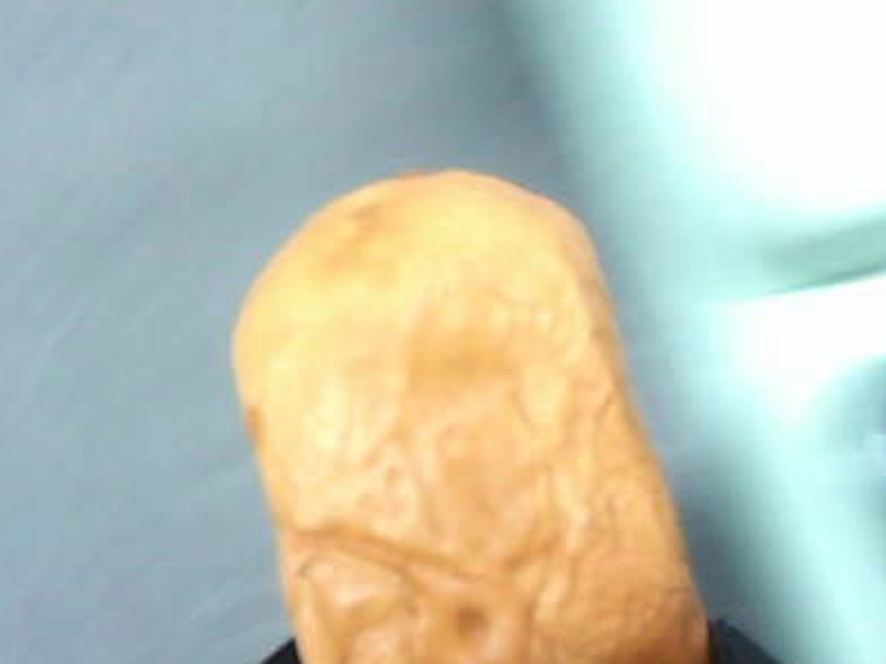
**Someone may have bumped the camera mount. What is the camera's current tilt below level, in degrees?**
71°

